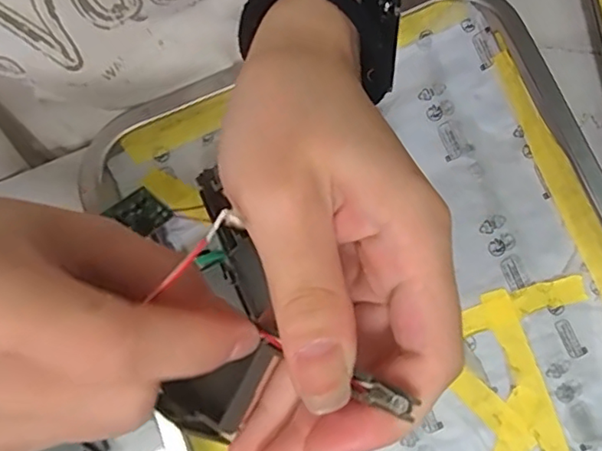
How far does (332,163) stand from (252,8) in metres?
0.090

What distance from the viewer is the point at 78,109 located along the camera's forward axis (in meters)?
0.359

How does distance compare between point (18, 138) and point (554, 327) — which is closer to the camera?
point (554, 327)

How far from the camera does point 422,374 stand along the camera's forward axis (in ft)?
0.459

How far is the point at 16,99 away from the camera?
1.208ft

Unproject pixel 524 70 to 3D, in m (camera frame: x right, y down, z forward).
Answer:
(0.128, -0.089, 0.296)

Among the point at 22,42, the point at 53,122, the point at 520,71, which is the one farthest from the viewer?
the point at 53,122

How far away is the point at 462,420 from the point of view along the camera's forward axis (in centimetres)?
29.6

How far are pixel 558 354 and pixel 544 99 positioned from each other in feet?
0.462

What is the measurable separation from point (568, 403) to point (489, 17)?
0.717 ft

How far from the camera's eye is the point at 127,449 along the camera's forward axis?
0.334 meters

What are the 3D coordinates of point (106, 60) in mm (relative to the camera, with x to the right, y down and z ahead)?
(-90, -82, 294)

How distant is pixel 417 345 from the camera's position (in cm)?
14.2

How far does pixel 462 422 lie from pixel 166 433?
151 millimetres

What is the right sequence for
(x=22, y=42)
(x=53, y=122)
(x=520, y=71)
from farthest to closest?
(x=53, y=122)
(x=520, y=71)
(x=22, y=42)

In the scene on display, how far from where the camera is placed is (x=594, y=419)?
0.920 ft

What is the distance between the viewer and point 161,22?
1.012ft

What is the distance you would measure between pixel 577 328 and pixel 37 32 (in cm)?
30.0

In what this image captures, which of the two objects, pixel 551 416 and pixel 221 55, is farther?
pixel 221 55

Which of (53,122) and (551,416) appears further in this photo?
(53,122)

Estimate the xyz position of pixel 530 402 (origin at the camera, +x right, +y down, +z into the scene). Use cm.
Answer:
(12.4, 9.4, 29.0)

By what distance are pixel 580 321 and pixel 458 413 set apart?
83 mm

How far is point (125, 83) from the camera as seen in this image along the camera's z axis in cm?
30.4
